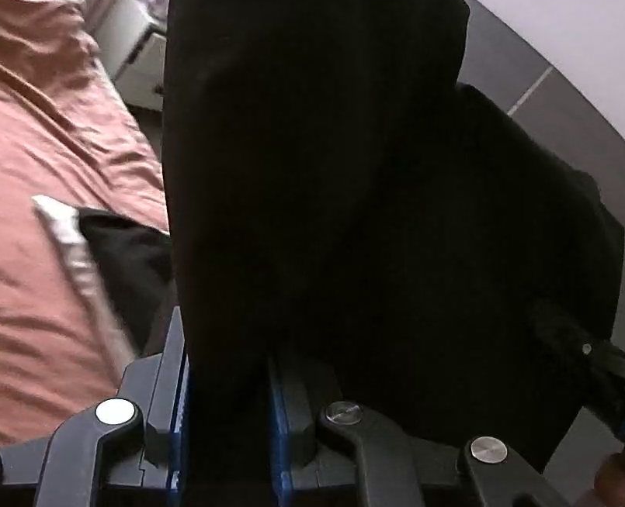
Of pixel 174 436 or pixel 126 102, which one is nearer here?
pixel 174 436

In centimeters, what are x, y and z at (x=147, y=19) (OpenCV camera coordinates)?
(-50.3, -73.5, 129.7)

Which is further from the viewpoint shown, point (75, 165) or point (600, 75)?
point (600, 75)

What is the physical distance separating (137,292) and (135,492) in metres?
0.426

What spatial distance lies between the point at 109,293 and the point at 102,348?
2.54 inches

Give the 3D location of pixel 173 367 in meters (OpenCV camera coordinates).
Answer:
(-0.026, 0.023, 0.089)

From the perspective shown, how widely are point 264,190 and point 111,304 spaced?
17.24 inches

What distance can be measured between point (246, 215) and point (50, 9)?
865 mm

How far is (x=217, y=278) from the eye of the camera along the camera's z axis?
0.091 m

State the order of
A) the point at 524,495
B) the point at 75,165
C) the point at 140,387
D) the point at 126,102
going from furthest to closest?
the point at 126,102, the point at 75,165, the point at 140,387, the point at 524,495

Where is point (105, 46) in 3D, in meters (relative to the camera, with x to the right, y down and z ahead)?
(-0.690, -0.698, 1.386)

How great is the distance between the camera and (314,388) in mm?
89

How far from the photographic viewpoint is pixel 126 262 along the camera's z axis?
47.2 cm

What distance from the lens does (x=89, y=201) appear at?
0.604 m

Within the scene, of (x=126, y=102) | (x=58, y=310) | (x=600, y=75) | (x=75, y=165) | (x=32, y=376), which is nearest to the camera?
(x=32, y=376)

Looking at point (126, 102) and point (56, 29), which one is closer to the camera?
point (56, 29)

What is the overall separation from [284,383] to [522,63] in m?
1.405

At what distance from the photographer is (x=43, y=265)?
48.3cm

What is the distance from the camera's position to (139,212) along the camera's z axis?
26.65 inches

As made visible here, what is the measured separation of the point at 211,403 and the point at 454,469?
0.172 feet

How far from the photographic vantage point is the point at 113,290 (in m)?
0.470

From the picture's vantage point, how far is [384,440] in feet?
0.246

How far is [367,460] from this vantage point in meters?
0.070
